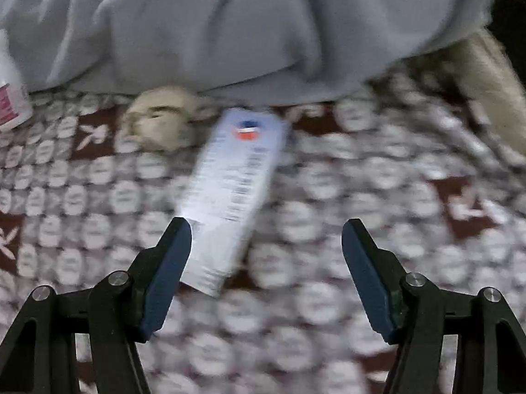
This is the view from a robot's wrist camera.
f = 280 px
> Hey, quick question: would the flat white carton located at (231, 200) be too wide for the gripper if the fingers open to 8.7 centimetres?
No
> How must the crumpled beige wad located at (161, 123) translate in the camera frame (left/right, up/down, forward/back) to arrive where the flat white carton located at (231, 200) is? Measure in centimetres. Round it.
right: 5, down: 5, back: 2
